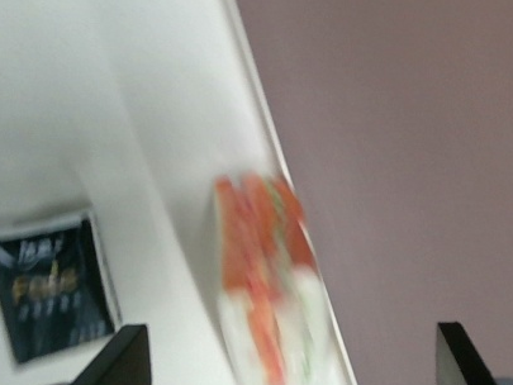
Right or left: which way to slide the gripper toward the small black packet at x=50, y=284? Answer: left
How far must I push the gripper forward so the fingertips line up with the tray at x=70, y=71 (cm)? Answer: 15.6 cm
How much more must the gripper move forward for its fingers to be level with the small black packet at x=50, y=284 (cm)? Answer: 10.7 cm
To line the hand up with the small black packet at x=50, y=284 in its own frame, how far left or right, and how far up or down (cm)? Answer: left: 14.4 cm, then down: 2.9 cm
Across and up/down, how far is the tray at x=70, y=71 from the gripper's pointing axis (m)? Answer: left: 0.151 m, then up: 0.089 m
